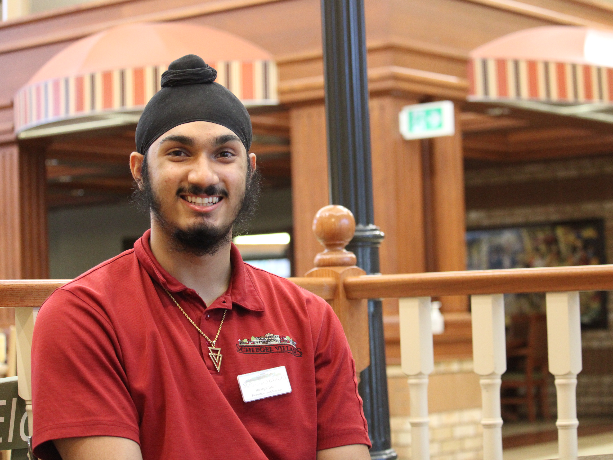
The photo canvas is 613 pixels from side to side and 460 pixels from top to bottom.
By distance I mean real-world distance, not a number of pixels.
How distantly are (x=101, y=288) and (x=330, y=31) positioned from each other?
4.70 feet

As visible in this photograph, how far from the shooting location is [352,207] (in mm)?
2468

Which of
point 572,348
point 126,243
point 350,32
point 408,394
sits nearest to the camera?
point 572,348

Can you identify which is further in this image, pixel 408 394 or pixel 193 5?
pixel 193 5

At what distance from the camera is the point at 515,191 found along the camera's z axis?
29.9 feet

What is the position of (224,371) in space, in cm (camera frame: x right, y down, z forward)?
(-14, 25, 143)

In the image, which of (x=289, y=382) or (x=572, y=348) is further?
(x=572, y=348)

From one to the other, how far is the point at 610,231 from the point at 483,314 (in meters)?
7.22

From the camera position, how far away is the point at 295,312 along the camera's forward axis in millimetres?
1564

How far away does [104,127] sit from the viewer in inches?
250

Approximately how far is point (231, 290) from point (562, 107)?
5.34m

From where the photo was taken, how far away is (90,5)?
6429 mm

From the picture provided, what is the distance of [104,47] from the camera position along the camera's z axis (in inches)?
230

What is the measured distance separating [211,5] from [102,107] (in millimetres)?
1104

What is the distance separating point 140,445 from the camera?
1331 millimetres

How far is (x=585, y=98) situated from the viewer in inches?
233

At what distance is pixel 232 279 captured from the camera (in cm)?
155

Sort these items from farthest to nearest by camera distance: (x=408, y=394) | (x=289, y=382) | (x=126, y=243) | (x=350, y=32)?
(x=126, y=243) > (x=408, y=394) > (x=350, y=32) > (x=289, y=382)

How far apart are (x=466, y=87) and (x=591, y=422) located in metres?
3.90

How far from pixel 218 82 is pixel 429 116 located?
1449 mm

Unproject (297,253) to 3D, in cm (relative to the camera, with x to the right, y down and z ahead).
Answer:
(-7, 17, 578)

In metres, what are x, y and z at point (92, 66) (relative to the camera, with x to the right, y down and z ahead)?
(-1.52, -1.16, 5.76)
